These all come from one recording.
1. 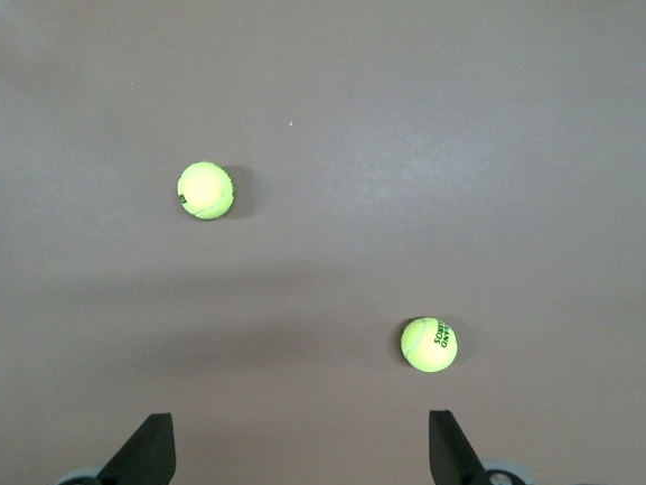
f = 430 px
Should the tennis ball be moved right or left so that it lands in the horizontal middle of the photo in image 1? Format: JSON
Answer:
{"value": "right"}
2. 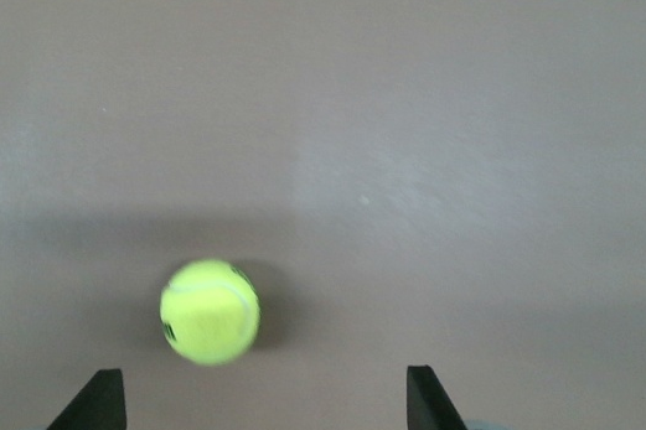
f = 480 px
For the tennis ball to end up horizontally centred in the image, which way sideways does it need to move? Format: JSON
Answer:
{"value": "right"}
